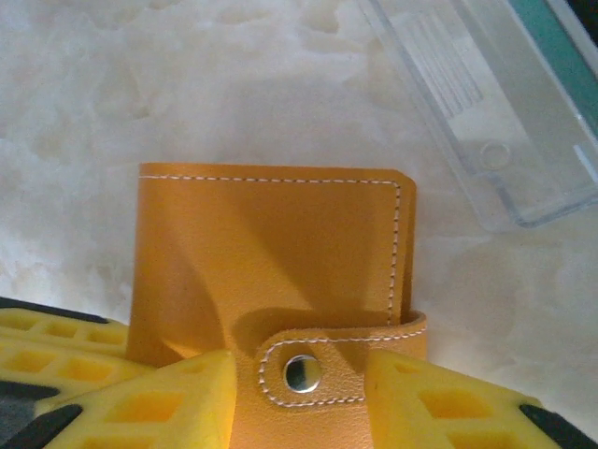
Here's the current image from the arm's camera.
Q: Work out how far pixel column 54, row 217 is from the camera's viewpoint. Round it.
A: 0.19 m.
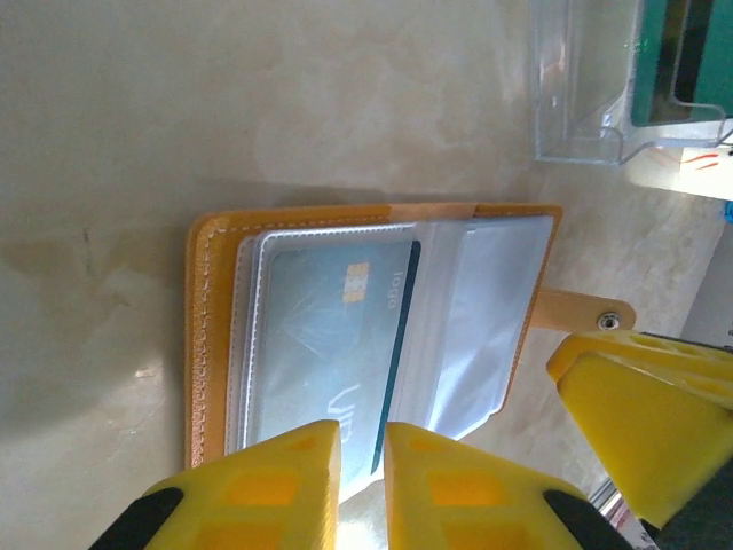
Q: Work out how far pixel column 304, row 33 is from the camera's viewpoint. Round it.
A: 0.10 m.
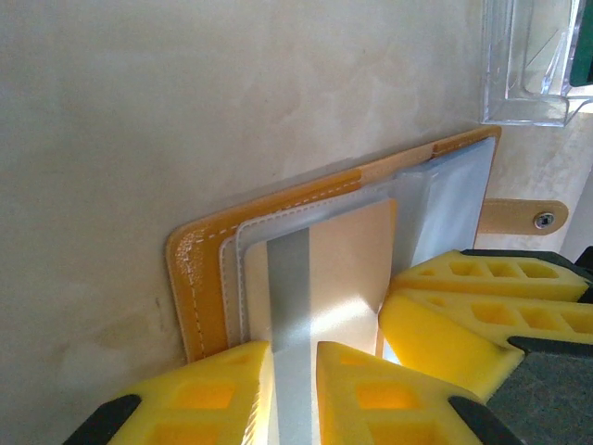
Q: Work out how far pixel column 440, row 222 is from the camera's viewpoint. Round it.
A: 0.14 m.
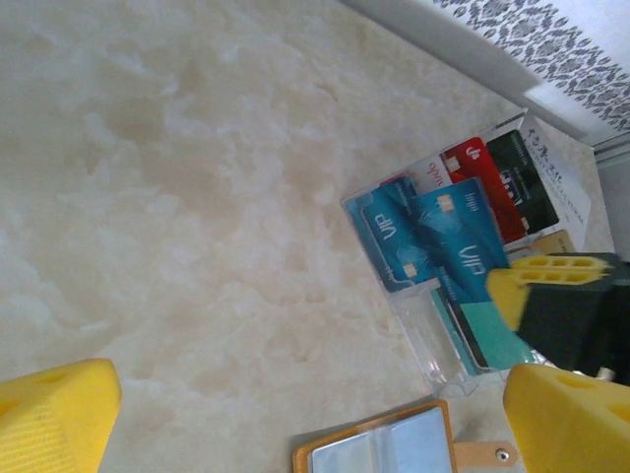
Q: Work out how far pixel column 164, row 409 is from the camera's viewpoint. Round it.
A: 0.23 m.
